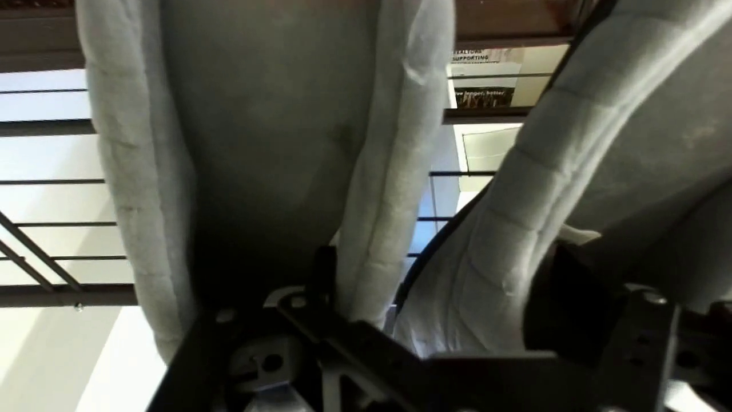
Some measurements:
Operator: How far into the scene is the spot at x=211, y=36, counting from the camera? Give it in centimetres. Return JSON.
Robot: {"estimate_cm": 10.9}
